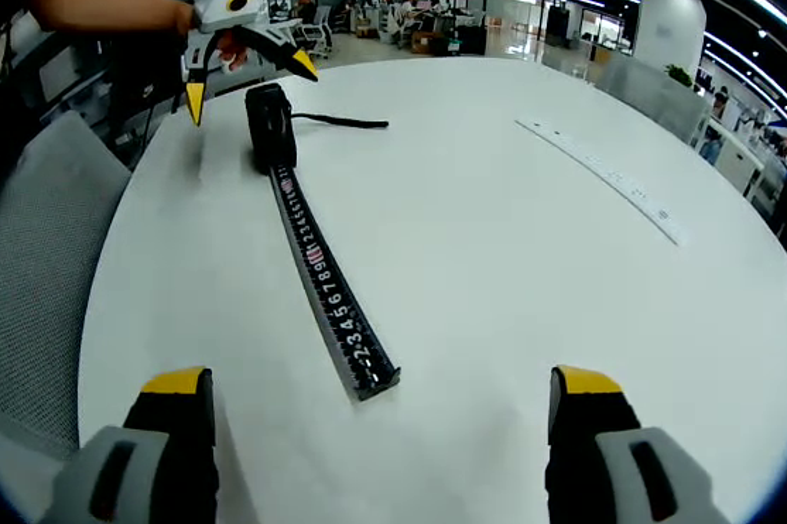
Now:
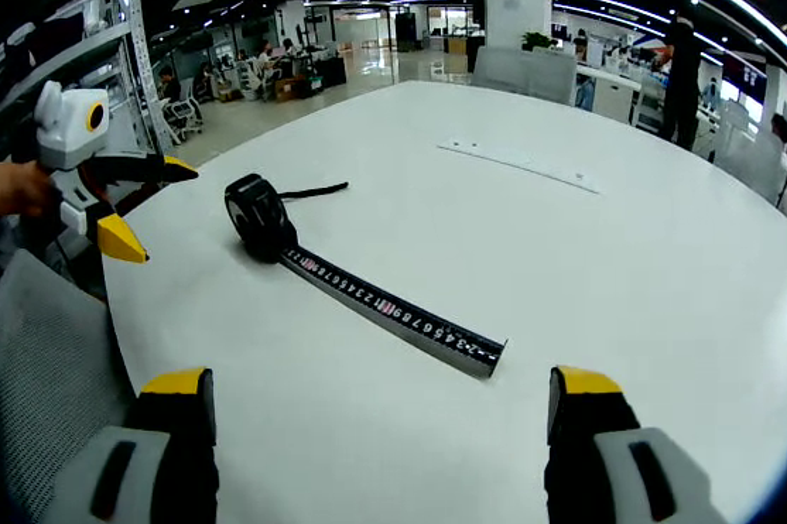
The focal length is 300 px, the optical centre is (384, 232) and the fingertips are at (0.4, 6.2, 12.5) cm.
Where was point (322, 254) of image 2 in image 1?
[305, 182]
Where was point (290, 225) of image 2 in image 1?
[292, 142]
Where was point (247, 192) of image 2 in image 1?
[260, 98]
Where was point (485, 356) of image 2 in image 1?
[368, 371]
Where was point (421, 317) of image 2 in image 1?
[338, 283]
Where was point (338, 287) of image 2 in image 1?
[292, 215]
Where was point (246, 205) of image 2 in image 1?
[256, 110]
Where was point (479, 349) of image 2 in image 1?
[368, 358]
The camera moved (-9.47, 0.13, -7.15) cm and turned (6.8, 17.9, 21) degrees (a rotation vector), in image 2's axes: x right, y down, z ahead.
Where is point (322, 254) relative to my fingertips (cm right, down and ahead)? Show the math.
In image 1: (305, 182)
Lens distortion: small
Without the rotation = (305, 182) rotated by (-6.8, -17.9, -21) degrees = (186, 268)
Shift in x = 186 − 322 = -136 px
Pixels from centre = 186 − 384 = -198 px
Depth = (focal length × move right − pixels from centre × move ahead) / shift = (300 × (-9.47) − (-198) × (-7.15)) / (-136) = (-2841 − 1415.7) / (-136) = -4256.7 / (-136) = 31.3 cm
Right of the camera = (x − centre x) × depth / focal length = (322 − 384) × 31.3 / 300 = -6.5 cm
Down from the camera = (y − centre y) × depth / focal length = (254 − 232) × 31.3 / 300 = 2.3 cm
From the fingertips = (right, down, depth) − fingertips = (-6.5, 2.3, 31.3) − (0.4, 6.2, 12.5) = (-6.9, -3.9, 18.8) cm
Is that point where the fingertips would close? no
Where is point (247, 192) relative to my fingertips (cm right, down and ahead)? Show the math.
In image 1: (260, 98)
Lens distortion: too large to triangulate
Estimated depth ≈ 28.4 cm
Right of the camera ≈ -14.0 cm
Down from the camera ≈ -4.1 cm
From the fingertips = (right, down, depth) − fingertips = (-14.0, -4.1, 28.4) − (0.4, 6.2, 12.5) = (-14.4, -10.3, 15.9) cm
Is that point where the fingertips would close? no
